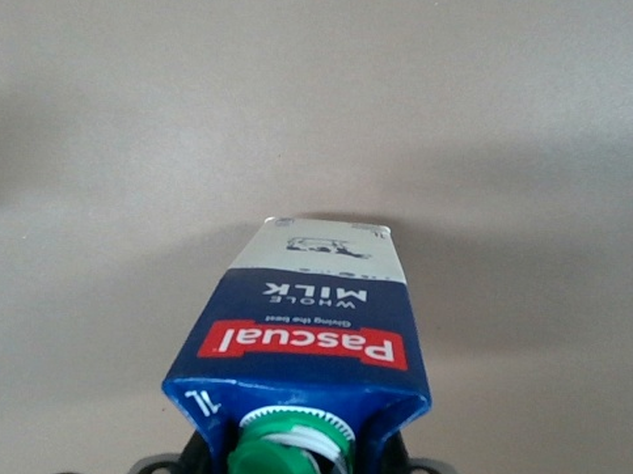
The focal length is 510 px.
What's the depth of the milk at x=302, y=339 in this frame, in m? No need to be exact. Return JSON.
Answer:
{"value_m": 0.14}
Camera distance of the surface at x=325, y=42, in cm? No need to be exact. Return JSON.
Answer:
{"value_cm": 34}
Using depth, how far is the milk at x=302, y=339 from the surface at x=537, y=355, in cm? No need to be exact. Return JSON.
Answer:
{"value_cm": 28}
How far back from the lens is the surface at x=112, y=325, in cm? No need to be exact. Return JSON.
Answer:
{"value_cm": 37}
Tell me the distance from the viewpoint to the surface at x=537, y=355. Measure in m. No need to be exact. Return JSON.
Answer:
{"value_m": 0.36}
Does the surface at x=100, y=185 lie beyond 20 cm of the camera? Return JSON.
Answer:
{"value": true}
